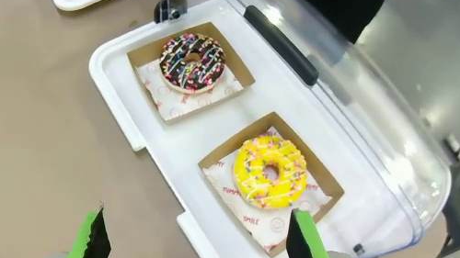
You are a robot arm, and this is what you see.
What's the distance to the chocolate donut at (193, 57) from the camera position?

around 47.7 cm

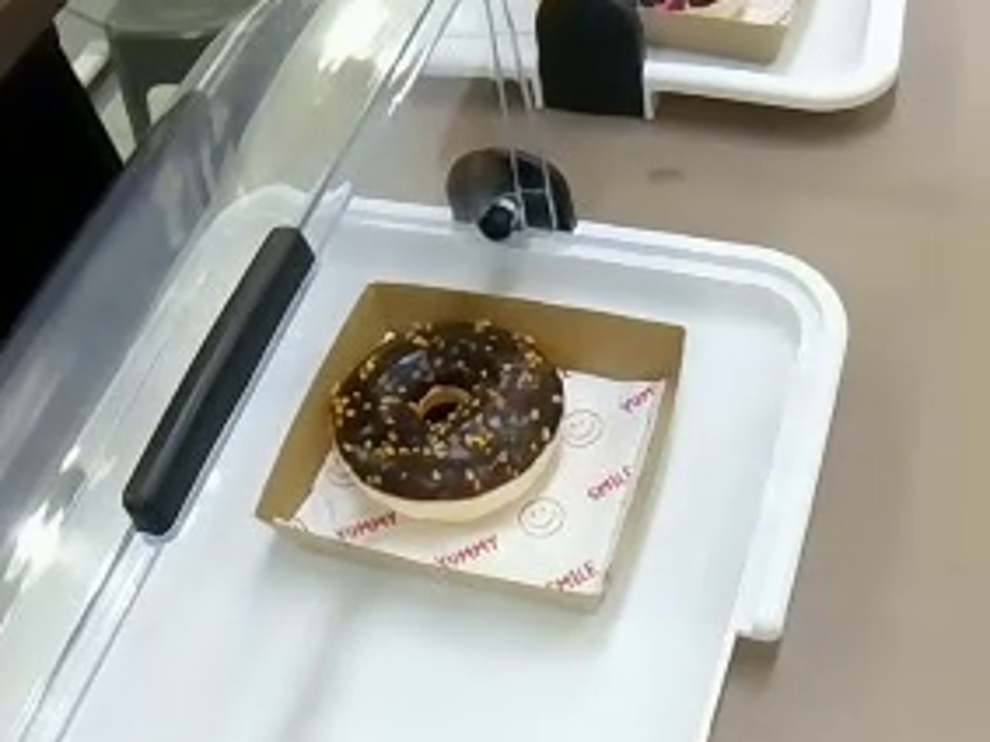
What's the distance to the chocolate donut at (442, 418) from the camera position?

around 49.0 cm

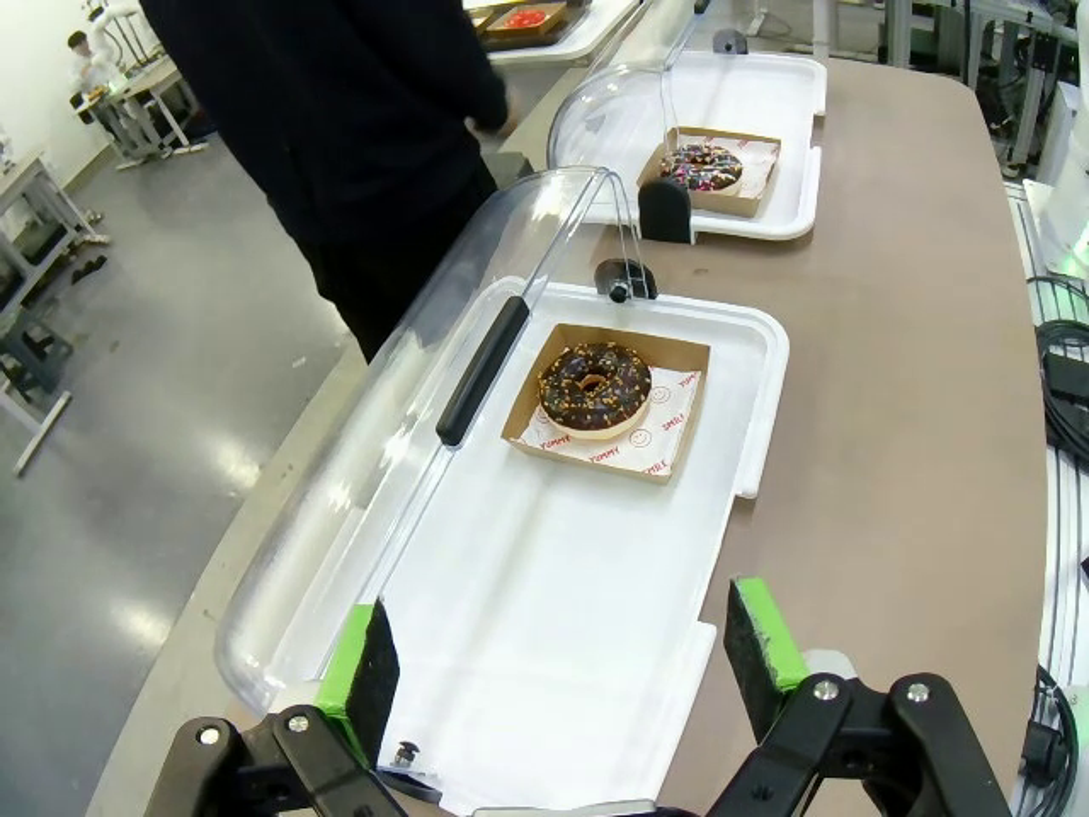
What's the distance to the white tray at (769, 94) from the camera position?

around 75.5 cm

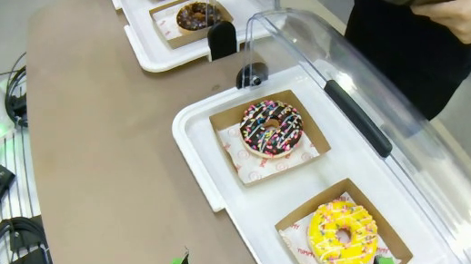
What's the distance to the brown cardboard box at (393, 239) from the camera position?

around 41.7 cm

